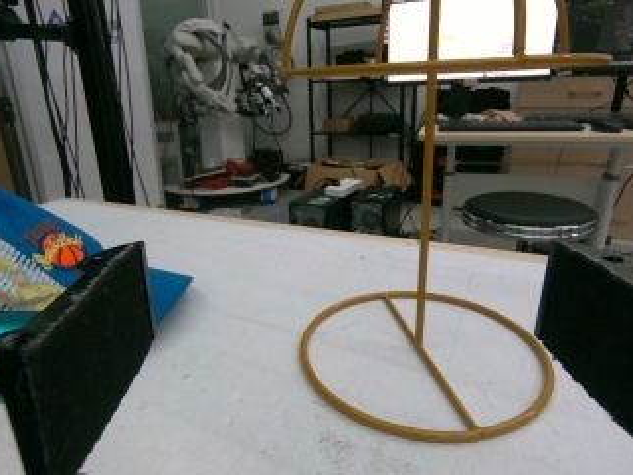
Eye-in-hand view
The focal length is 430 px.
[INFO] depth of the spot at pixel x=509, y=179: 1.726m
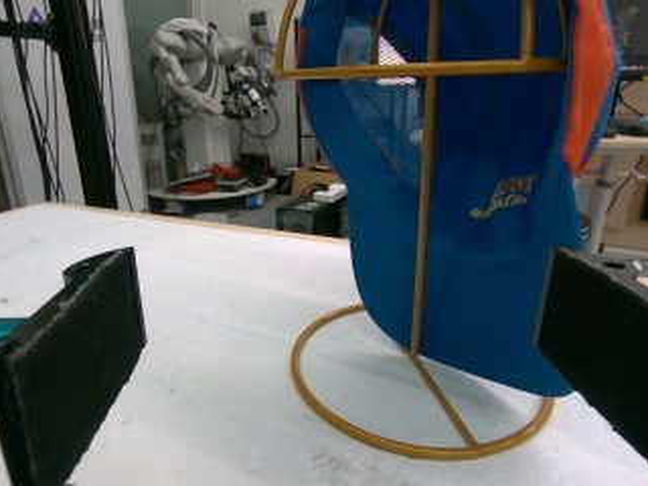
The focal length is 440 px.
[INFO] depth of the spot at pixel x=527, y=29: 0.154m
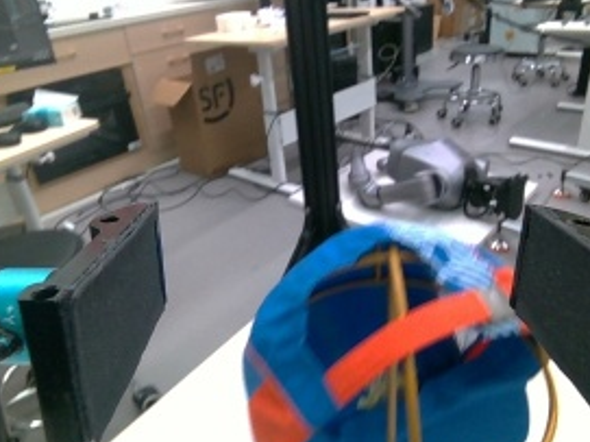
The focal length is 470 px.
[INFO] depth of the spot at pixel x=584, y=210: 1.845m
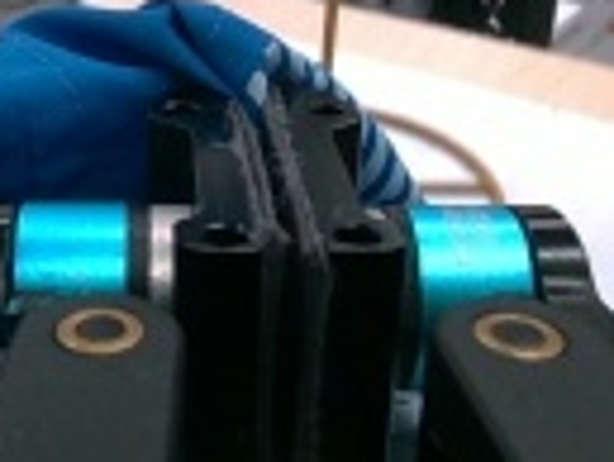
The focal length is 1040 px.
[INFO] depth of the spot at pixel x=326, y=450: 0.088m
